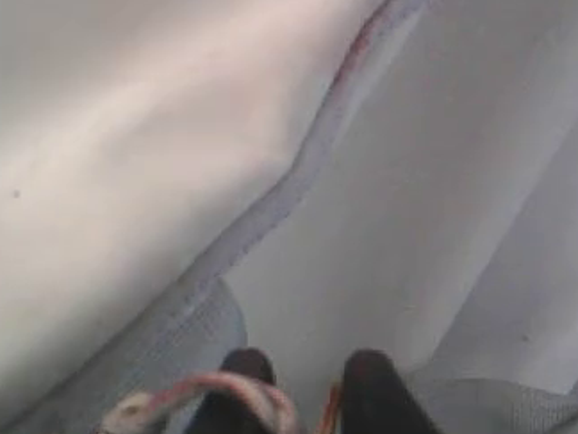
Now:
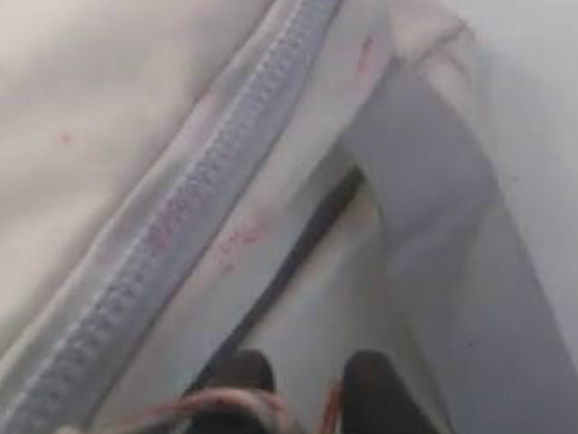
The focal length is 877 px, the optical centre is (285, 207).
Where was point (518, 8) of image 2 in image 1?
out of view
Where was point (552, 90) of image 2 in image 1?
out of view
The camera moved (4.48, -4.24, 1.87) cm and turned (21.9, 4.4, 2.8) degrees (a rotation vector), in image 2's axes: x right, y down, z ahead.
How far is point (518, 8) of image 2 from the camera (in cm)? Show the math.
In image 1: out of view, so can't triangulate
Depth ≈ 37.7 cm
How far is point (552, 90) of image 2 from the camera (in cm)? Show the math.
In image 1: out of view, so can't triangulate
Depth ≈ 35.1 cm
